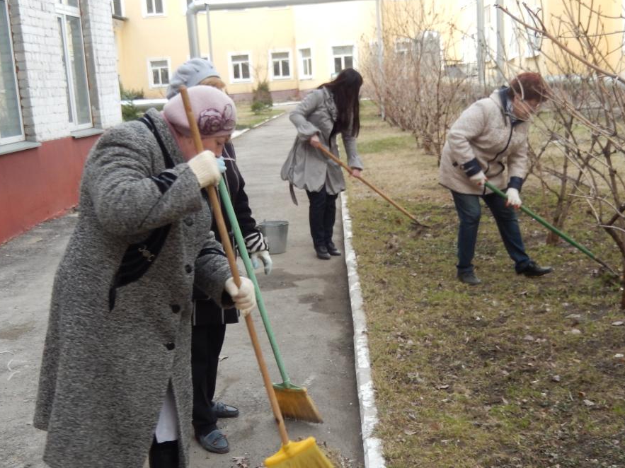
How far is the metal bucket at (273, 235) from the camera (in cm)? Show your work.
Endpoints: (273, 220), (273, 254)
True size: about 32.1 cm
Apparent size = 254 - 220 = 34 px
Focal length: about 810 px
Depth = focal length * true size / apparent size = 810 * 32.1 / 34 = 764.7 cm
